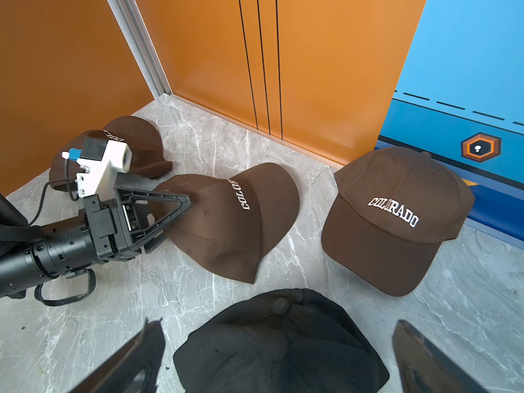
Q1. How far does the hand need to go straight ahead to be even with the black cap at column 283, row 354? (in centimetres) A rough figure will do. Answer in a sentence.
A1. In the pointing direction, the distance still to close between the jaws and the black cap at column 283, row 354 is 3 cm.

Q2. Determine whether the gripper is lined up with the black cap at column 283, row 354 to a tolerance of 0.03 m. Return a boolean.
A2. False

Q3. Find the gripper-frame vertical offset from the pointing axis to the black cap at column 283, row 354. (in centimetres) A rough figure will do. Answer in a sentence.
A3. The TCP, moving up or down in the gripper frame to center on the black cap at column 283, row 354, needs to go 6 cm down.

